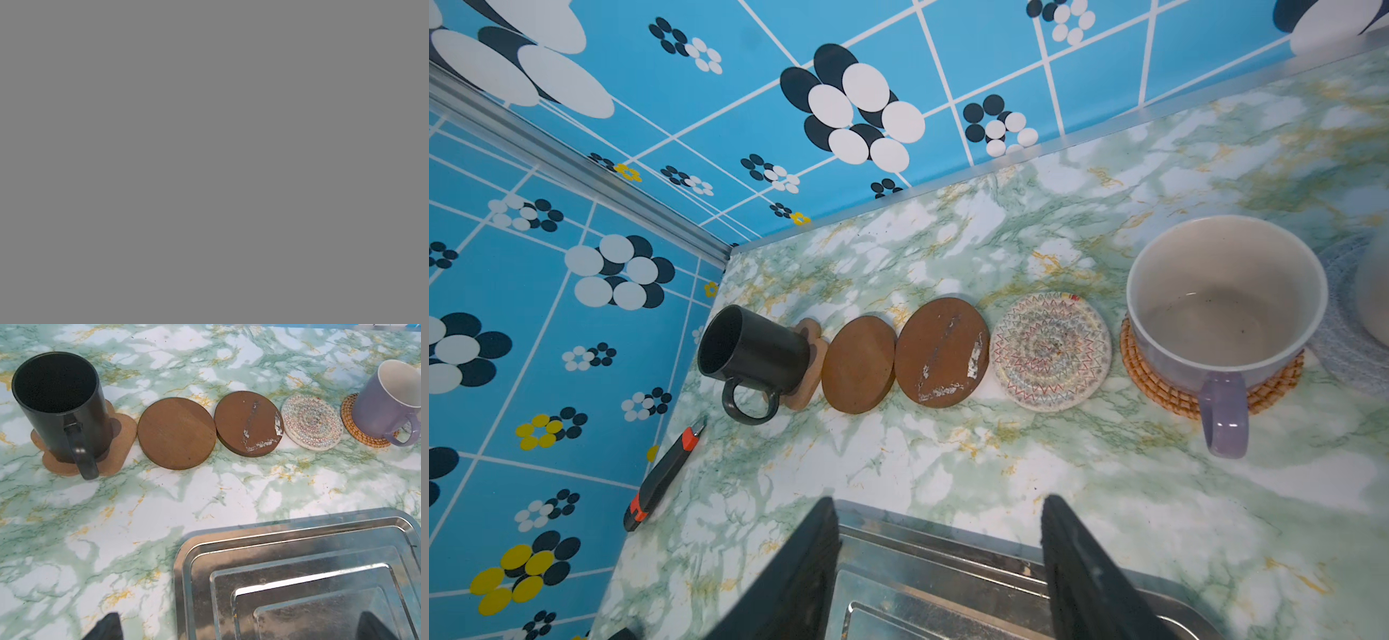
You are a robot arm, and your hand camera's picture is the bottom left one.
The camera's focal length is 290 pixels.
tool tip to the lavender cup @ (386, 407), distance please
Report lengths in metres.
0.419 metres

